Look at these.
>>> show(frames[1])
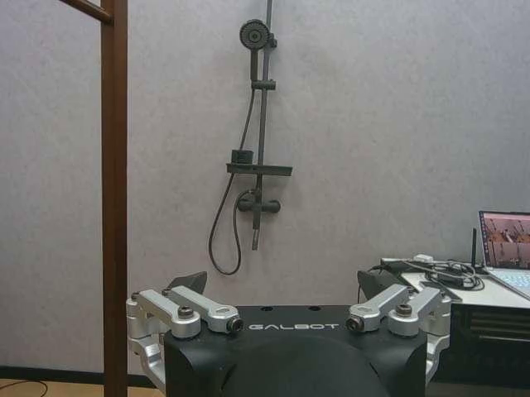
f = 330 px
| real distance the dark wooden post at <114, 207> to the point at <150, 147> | 2.8 feet |
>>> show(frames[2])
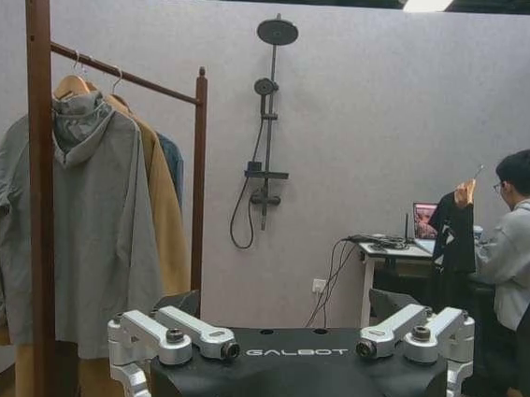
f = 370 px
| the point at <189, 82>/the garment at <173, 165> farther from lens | the point at <189, 82> |
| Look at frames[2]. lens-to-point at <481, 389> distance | 5.7 feet |
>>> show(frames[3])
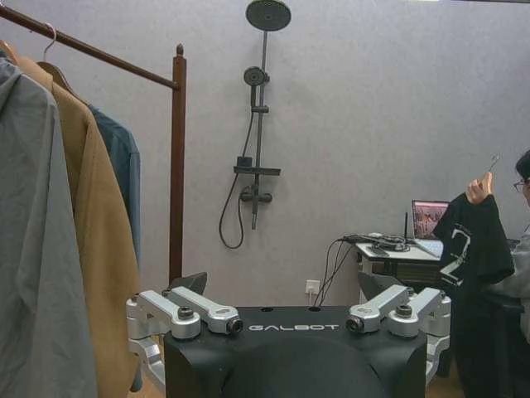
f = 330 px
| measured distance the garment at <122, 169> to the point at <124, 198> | 0.2 feet |
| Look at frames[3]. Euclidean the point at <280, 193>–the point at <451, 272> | 3.4 feet |
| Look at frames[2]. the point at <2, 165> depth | 3.4 feet |
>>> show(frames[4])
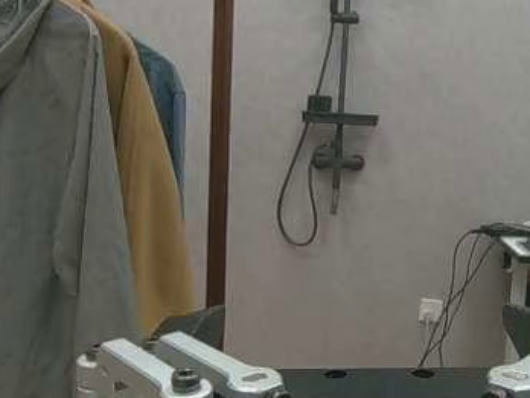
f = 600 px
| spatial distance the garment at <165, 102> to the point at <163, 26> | 4.6 feet |
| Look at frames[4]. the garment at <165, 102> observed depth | 3.3 feet |
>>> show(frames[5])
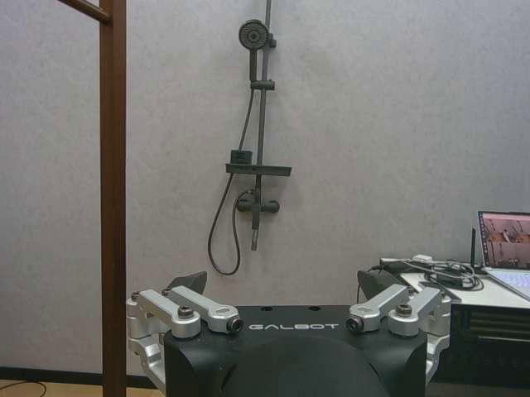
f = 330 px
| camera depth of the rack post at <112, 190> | 2.3 feet |
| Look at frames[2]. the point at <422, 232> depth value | 7.1 feet |
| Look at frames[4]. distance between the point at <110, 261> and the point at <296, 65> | 5.2 feet |
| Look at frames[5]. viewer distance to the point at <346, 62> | 4.7 feet |
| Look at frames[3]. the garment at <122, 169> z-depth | 2.4 feet |
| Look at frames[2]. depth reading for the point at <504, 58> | 7.6 feet |
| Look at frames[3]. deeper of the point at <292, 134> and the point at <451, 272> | the point at <292, 134> |
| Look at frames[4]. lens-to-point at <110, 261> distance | 2.6 feet |
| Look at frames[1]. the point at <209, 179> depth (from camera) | 4.9 feet |
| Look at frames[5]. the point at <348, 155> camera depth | 4.8 feet |
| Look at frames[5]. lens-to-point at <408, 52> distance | 4.6 feet |
